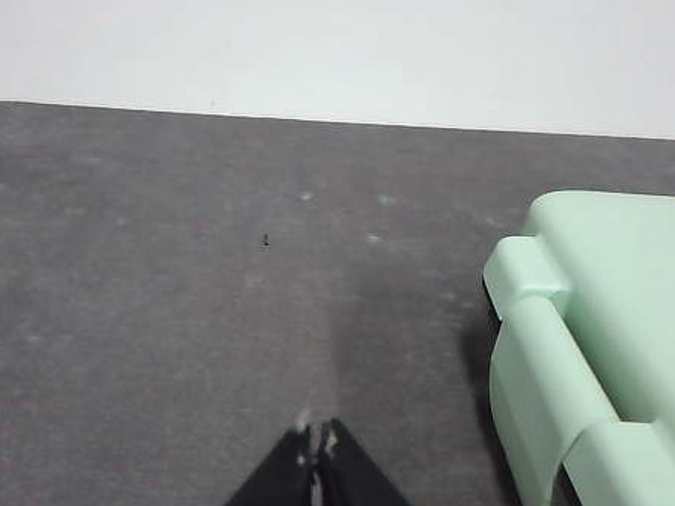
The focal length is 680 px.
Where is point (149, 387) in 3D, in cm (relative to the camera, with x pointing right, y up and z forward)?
(-9.1, -6.5, 32.6)

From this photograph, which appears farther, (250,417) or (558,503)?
(250,417)

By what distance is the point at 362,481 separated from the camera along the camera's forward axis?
9.4 centimetres

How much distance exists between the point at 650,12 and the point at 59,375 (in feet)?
2.065

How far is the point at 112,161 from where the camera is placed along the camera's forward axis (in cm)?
57.8

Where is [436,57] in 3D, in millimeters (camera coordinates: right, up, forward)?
(98, 193, 692)

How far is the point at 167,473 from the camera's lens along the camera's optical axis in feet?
0.918

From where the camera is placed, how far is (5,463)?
0.277 m

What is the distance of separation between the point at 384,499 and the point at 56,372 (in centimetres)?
28.3

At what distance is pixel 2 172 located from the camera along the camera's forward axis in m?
0.538

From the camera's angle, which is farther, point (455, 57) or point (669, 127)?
point (669, 127)

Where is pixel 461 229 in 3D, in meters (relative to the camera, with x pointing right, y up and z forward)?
(0.092, 0.017, 0.511)

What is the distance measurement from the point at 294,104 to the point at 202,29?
11.4 cm

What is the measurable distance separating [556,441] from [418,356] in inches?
5.59

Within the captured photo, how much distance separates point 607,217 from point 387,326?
5.16 inches

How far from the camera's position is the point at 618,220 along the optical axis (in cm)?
32.1

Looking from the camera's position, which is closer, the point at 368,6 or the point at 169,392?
the point at 169,392

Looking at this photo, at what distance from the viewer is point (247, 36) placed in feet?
2.211

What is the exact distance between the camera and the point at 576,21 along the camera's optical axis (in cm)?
68.0

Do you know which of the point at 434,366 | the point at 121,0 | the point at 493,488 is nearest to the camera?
the point at 493,488

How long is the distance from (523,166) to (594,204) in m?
0.310

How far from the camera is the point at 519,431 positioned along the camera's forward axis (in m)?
0.267

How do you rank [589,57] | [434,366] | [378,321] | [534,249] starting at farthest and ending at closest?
[589,57], [378,321], [434,366], [534,249]
